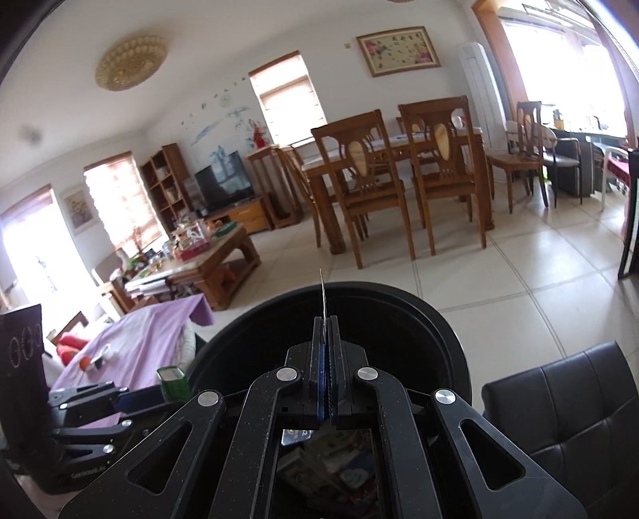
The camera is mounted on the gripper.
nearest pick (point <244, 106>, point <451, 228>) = point <451, 228>
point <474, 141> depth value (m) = 1.16
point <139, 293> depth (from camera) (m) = 2.13
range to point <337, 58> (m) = 2.44
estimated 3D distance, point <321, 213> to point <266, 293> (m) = 0.78
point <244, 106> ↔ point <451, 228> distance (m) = 3.30
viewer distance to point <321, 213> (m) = 1.97
